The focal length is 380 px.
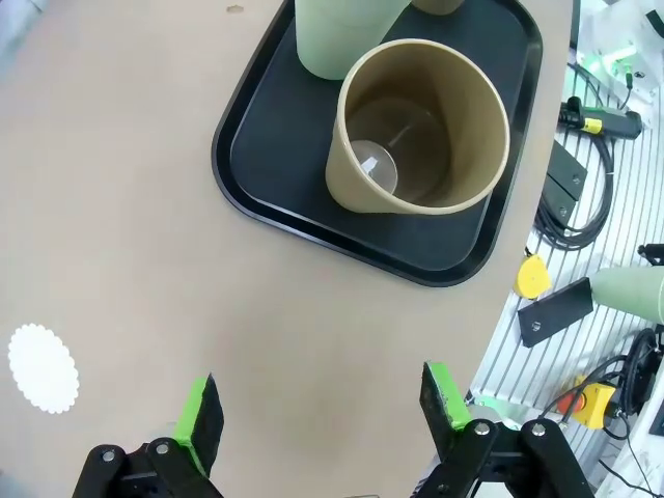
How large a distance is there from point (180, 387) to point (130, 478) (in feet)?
0.820

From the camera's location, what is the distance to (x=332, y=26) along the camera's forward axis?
0.680ft

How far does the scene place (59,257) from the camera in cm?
28.4

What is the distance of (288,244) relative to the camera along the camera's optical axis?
12.29 inches

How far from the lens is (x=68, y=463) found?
0.290 metres

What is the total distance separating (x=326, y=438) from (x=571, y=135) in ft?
1.870

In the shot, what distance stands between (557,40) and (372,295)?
37.5 centimetres

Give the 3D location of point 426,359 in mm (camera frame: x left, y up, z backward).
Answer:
(-90, -99, -333)

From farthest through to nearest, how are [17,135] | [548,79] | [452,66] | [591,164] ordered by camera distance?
[591,164] → [548,79] → [17,135] → [452,66]

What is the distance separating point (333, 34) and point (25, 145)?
1.020 feet

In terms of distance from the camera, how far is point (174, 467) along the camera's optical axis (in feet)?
0.258

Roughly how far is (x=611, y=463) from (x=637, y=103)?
0.698 metres

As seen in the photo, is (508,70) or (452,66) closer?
(452,66)

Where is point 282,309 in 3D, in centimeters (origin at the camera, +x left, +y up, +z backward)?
(4.0, -4.8, -31.4)

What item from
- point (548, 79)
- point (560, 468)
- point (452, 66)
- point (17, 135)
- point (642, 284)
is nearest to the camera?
point (560, 468)

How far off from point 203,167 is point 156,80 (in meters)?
0.098

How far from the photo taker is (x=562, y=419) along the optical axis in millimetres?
466

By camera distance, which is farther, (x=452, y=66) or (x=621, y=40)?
(x=621, y=40)

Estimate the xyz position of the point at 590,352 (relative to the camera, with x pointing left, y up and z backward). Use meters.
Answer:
(-0.452, -0.171, -0.526)

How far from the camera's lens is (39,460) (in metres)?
0.284

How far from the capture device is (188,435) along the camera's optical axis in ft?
0.302

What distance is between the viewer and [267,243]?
310 mm

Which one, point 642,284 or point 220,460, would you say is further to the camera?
point 642,284
